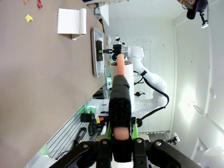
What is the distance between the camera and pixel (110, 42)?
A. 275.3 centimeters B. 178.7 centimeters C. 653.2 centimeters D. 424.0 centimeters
A
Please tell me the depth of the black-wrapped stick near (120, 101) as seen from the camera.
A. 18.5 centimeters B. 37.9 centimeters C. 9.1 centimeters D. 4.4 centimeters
C
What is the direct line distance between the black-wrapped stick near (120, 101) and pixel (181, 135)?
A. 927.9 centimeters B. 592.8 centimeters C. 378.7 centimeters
C
